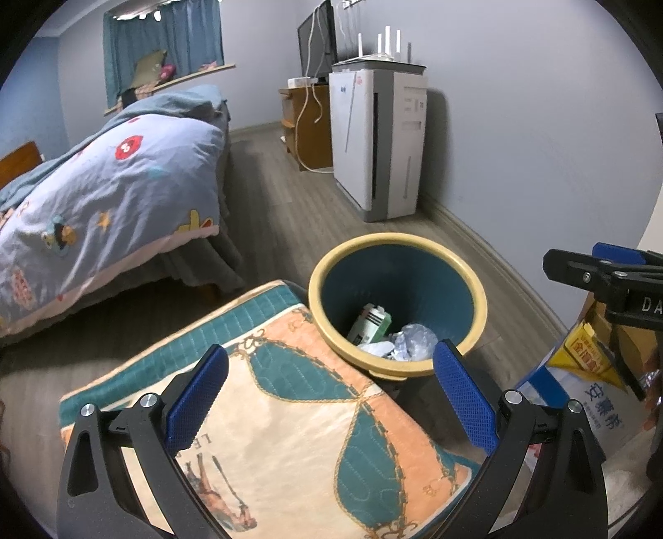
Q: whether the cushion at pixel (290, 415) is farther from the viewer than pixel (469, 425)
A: yes
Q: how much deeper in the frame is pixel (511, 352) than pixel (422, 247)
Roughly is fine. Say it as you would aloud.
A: four inches
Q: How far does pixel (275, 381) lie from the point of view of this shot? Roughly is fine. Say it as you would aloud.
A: eleven inches
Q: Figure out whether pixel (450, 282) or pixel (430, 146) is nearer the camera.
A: pixel (450, 282)
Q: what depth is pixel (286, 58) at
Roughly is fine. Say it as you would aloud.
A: eighty inches
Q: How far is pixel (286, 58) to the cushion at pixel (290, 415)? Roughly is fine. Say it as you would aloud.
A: one hundred twenty-three inches
